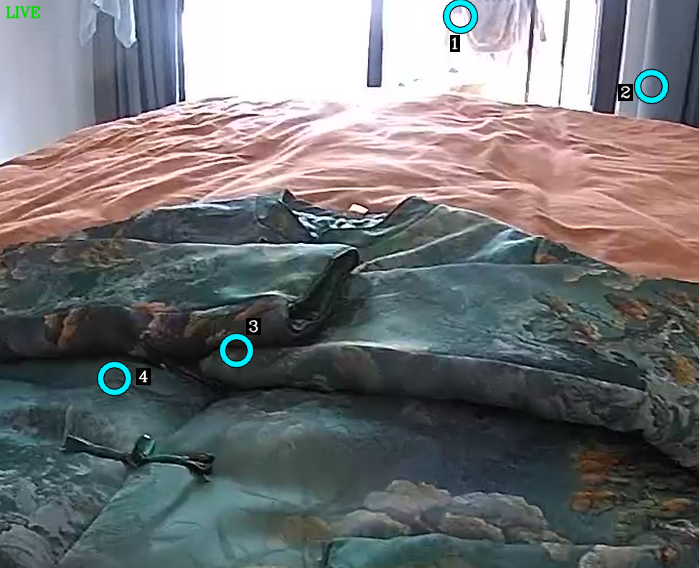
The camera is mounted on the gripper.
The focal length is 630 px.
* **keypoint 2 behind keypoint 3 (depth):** 174 cm.
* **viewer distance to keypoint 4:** 34 cm.
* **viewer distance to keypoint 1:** 266 cm.
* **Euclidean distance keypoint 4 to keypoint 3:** 7 cm.
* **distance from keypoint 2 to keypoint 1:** 95 cm.
